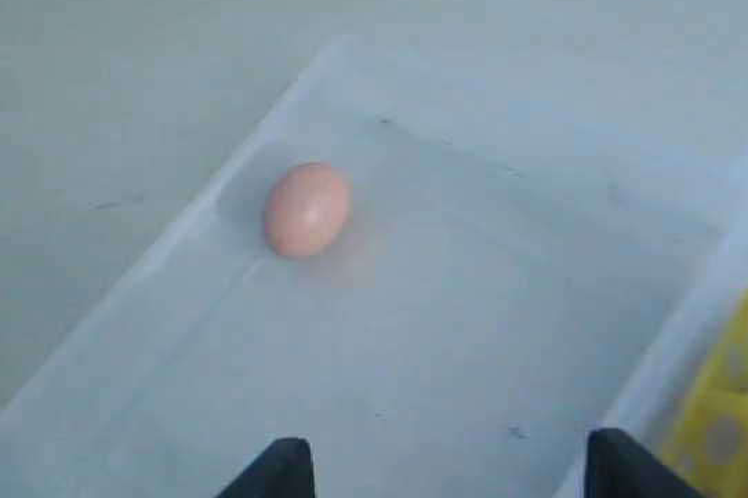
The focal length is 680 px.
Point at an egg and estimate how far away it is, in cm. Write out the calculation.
Pixel: (305, 207)
Edge pixels: (307, 163), (307, 257)
Span in the image = 257 - 163 = 94 px
True span ≈ 4.9 cm
Distance = focal length × true span / span in the image = 680 × 4.9 / 94 = 35.4 cm
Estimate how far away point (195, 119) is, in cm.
46.9
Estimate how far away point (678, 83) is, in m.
0.363
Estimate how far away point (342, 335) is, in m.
0.353
